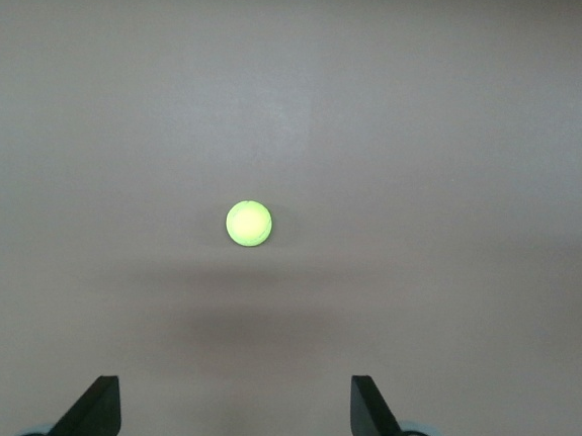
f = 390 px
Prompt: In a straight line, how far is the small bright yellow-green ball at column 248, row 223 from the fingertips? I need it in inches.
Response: 15.6 in

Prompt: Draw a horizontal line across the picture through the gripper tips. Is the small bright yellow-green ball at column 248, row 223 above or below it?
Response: above

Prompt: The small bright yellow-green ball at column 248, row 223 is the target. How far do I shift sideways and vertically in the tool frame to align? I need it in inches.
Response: left: 0.3 in, up: 1.7 in

